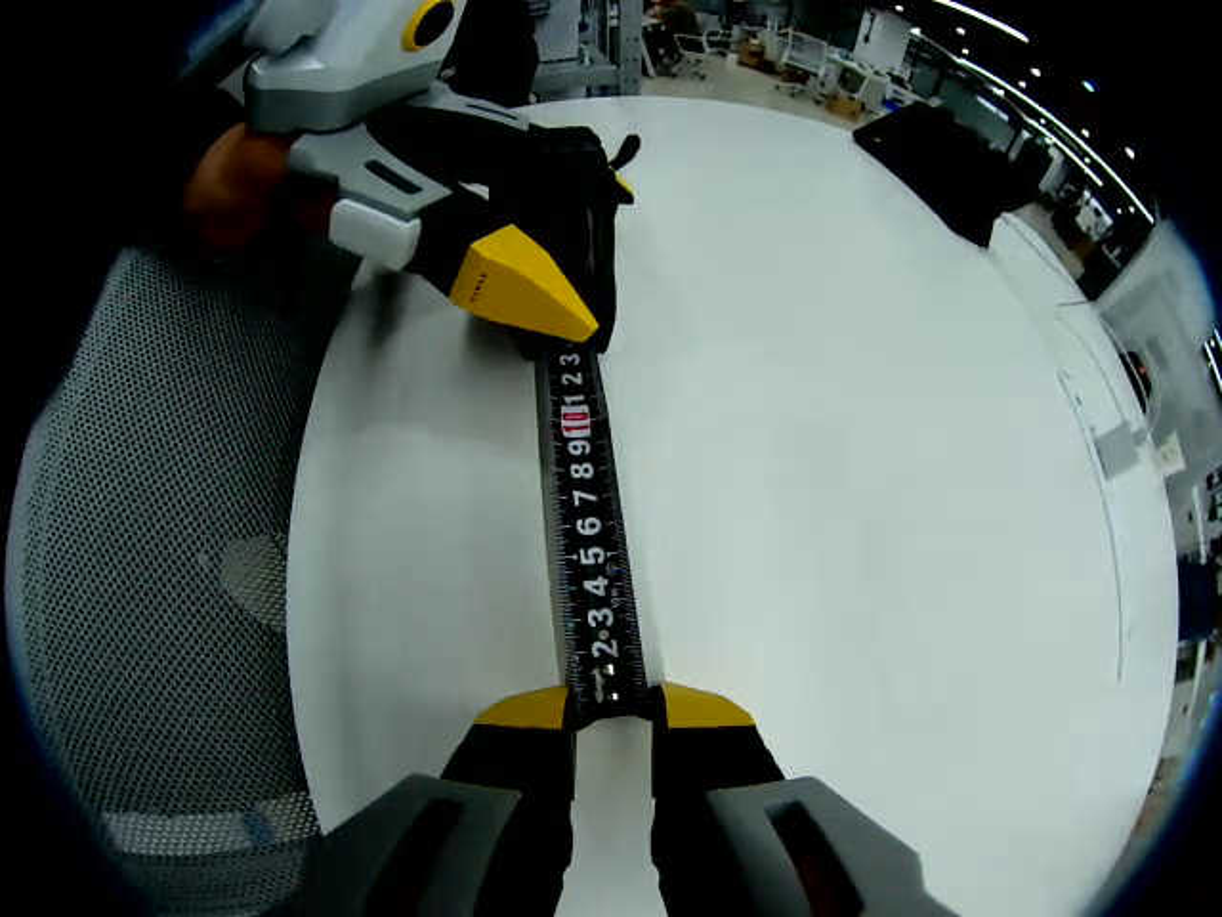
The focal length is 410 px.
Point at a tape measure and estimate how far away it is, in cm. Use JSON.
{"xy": [587, 543], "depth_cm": 12.1}
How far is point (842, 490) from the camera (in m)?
0.15
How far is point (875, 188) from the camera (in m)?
0.25
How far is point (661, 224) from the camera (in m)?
0.20
